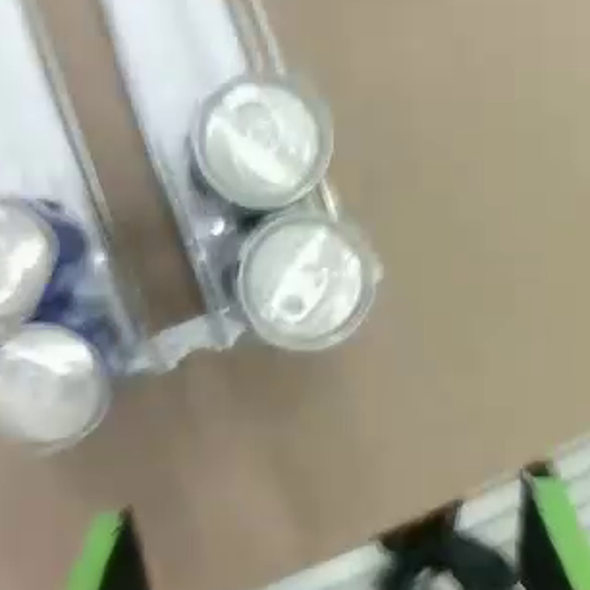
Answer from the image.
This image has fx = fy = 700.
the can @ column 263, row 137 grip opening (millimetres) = 53
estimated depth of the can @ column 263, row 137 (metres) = 0.26
